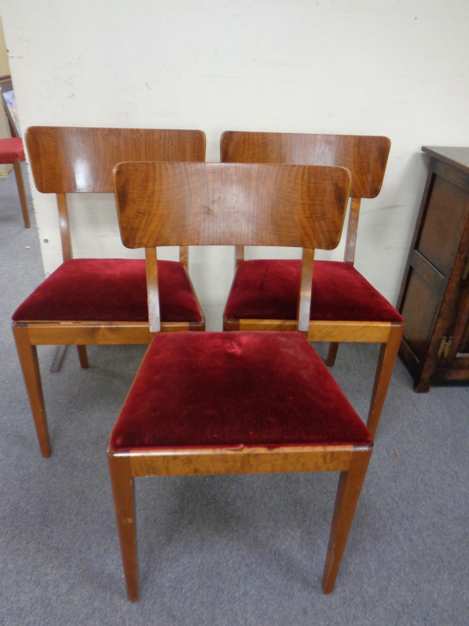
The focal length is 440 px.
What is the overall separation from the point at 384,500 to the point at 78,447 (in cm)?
89

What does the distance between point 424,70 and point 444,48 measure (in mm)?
86

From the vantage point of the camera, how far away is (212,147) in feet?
5.02

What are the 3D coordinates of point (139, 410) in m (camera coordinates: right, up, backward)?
(-0.17, -0.18, -0.79)

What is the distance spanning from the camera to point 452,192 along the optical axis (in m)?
1.44

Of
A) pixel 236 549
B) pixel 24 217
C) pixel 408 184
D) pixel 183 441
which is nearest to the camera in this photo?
pixel 183 441

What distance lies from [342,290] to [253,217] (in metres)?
0.37

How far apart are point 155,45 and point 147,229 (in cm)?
76

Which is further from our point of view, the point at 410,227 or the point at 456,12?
the point at 410,227

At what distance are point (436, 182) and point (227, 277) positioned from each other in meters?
0.83

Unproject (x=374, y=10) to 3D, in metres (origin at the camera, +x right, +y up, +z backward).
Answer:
(0.44, 0.96, -1.39)

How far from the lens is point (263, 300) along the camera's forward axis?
118 cm

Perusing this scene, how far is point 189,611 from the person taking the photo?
0.92 m

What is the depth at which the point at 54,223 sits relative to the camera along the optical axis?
1585 mm

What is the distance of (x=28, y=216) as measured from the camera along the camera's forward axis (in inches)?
114

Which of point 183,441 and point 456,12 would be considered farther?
point 456,12

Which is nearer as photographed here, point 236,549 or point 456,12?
point 236,549

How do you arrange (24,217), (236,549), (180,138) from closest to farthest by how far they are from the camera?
(236,549), (180,138), (24,217)

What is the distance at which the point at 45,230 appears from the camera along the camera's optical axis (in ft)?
5.23

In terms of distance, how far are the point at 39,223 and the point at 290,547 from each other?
1328 mm

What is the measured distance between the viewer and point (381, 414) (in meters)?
1.41

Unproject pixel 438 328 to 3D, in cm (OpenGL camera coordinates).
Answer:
(70, -5, -150)

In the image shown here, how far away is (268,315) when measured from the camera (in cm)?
114
